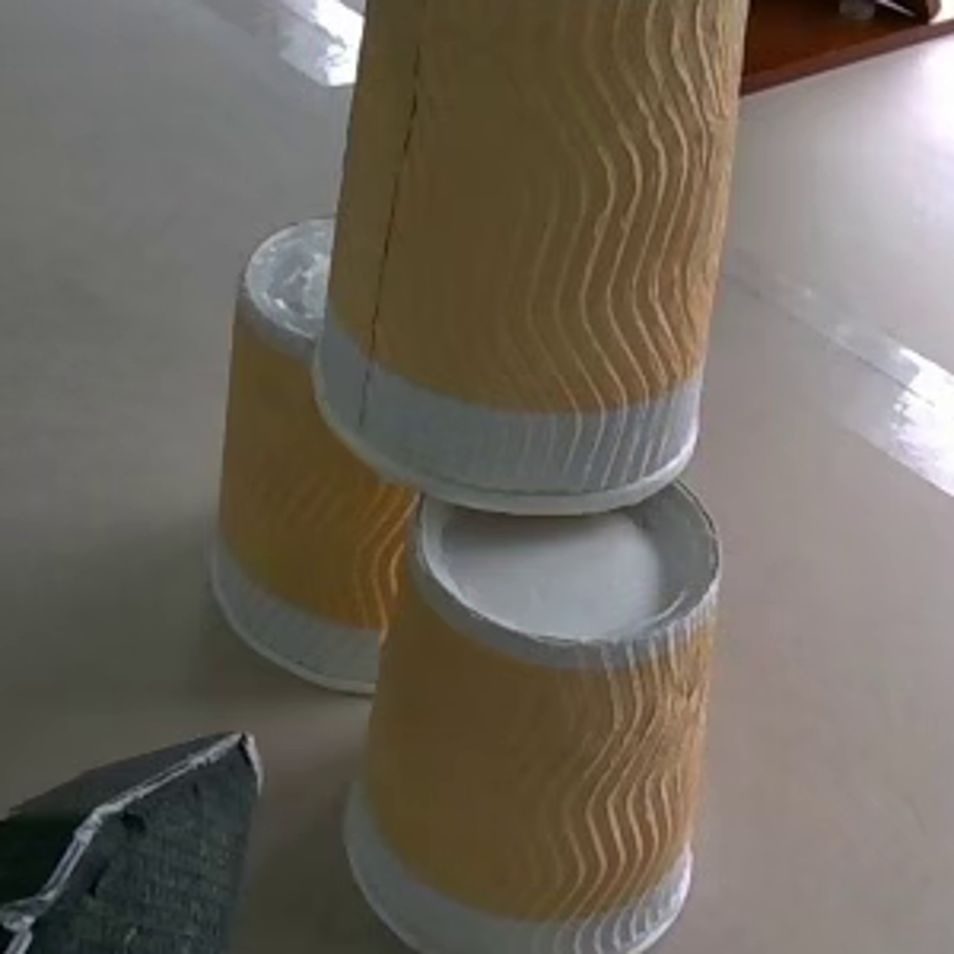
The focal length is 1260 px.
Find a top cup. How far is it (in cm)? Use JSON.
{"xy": [539, 138], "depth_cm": 17.3}
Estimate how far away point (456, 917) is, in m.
0.238
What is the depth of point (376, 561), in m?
0.268
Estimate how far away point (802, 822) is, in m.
0.273
